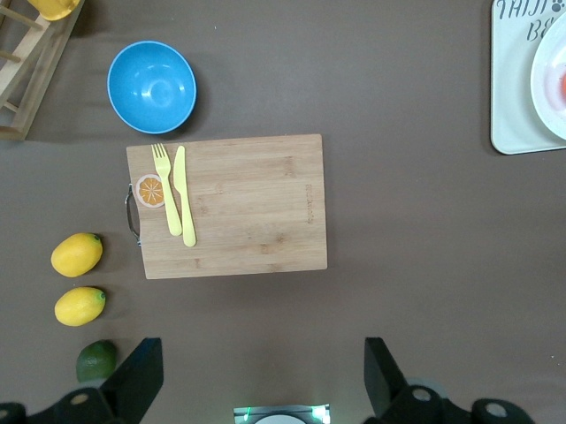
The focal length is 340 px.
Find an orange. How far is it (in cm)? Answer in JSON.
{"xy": [148, 187], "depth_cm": 58.2}
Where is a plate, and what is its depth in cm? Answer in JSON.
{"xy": [549, 62], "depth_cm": 55.7}
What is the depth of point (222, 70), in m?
0.557
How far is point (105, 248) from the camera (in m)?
0.616
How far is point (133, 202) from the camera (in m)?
0.598
